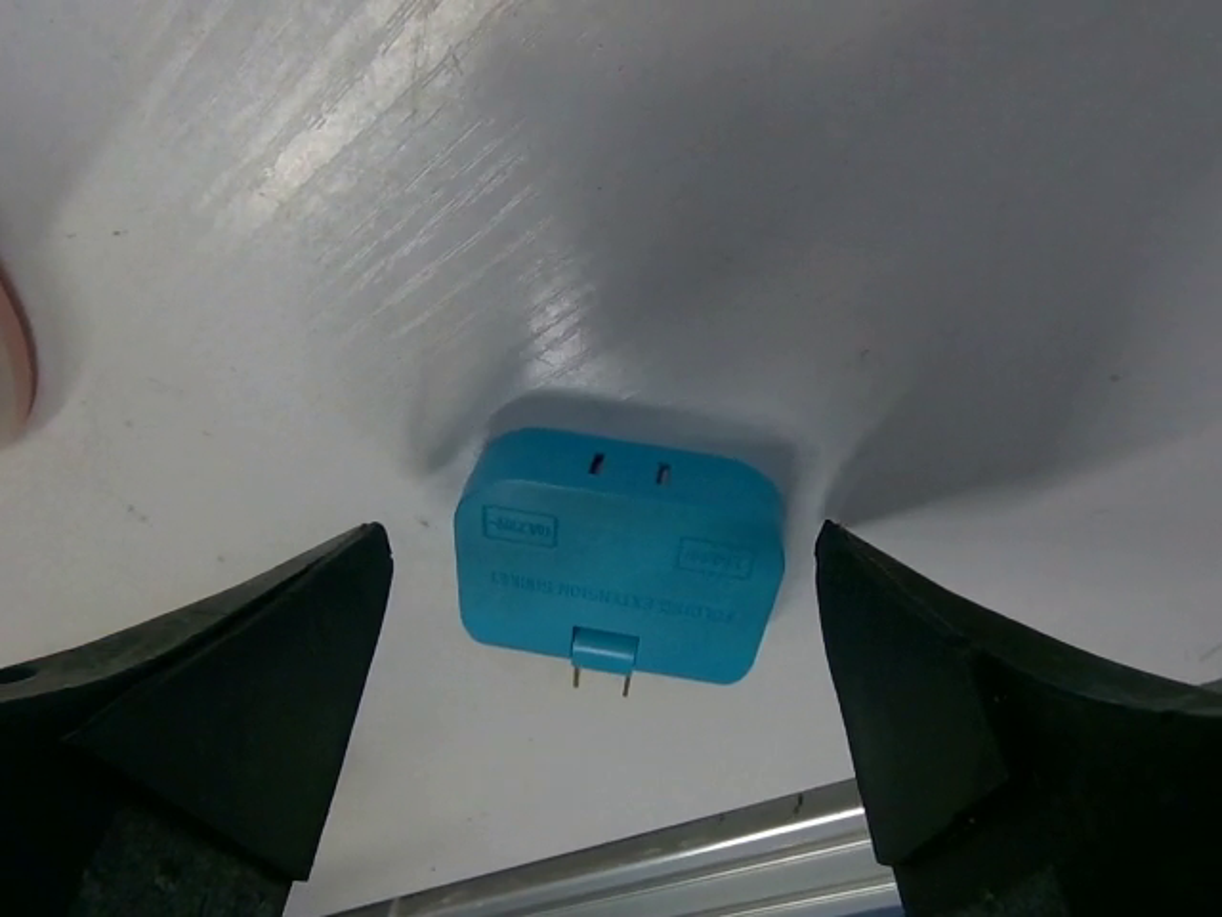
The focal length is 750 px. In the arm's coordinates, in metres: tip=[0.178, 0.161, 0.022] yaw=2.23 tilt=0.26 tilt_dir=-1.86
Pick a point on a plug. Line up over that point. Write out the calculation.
Plug: pixel (621, 558)
Going straight down, the gripper lands at: (599, 548)
Gap right in the picture ≈ 0.005 m
Gap up in the picture ≈ 0.002 m
Picture right, in the arm's axes = (cos(yaw), sin(yaw)) = (cos(2.23), sin(2.23)) = (-0.612, 0.790)
Picture up, in the arm's axes = (-sin(yaw), cos(yaw)) = (-0.790, -0.612)
Move = gap right × picture right + gap up × picture up = 0.005 × (-0.612, 0.790) + 0.002 × (-0.790, -0.612) = (-0.005, 0.003) m
Target = tip + move = (0.178, 0.161) + (-0.005, 0.003) = (0.173, 0.164) m
Length of the move = √((-0.005)² + 0.003²) = 0.006 m
Lined up to begin with (within 0.02 m)? 0.006 < 0.02, so yes
